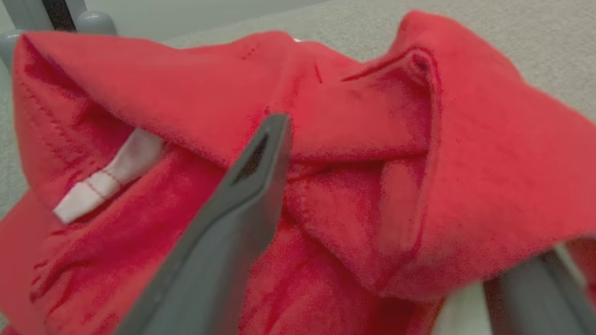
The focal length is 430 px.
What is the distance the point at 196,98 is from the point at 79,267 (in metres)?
0.05

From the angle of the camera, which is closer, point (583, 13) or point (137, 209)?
point (137, 209)

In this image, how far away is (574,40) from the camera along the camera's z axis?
276 mm

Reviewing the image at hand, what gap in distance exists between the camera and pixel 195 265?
0.247ft

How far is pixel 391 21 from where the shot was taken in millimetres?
306

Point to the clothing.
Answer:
(493, 171)

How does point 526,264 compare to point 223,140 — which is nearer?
point 526,264

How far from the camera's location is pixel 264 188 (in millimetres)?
87

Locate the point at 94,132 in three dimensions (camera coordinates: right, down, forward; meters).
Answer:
(-0.057, -0.010, 0.131)

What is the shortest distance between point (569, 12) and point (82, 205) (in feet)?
1.16

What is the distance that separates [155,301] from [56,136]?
80 millimetres

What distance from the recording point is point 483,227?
0.237ft

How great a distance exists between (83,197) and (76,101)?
2.7 cm

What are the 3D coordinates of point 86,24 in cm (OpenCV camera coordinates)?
(-24.4, -16.6, 51.4)

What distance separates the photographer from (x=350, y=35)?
0.30m

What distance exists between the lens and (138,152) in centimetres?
12.9

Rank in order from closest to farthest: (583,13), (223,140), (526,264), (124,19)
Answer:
(526,264) < (223,140) < (583,13) < (124,19)

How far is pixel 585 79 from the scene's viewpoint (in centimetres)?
24.7
